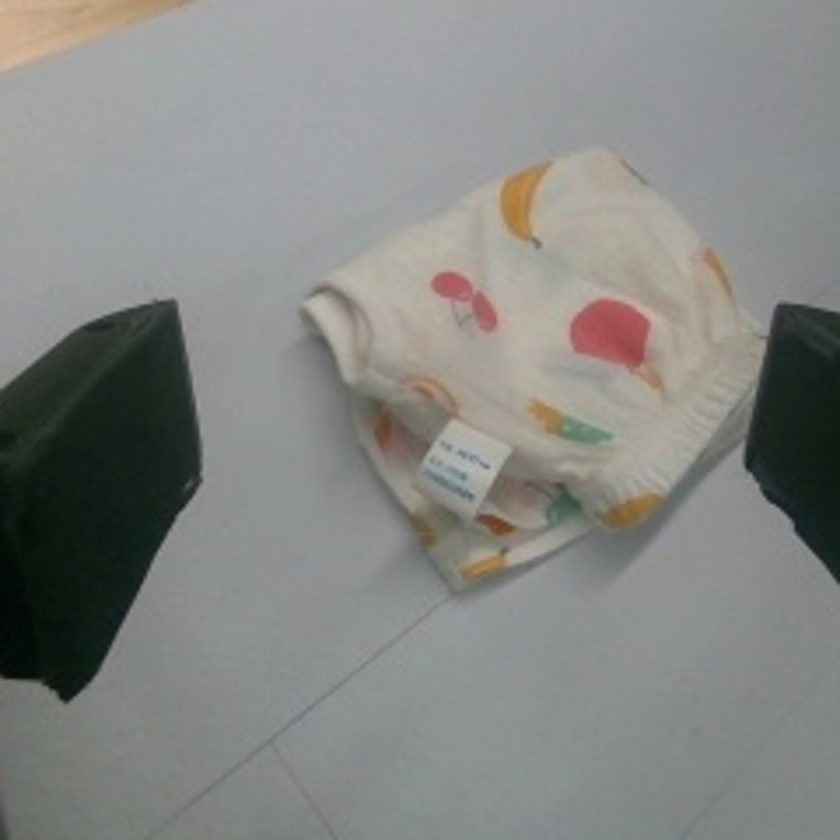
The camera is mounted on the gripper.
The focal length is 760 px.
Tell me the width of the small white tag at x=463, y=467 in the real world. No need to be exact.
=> The width across the small white tag at x=463, y=467 works out to 0.02 m.
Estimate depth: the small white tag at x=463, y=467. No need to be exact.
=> Relative to the camera, the small white tag at x=463, y=467 sits at a depth of 0.22 m.
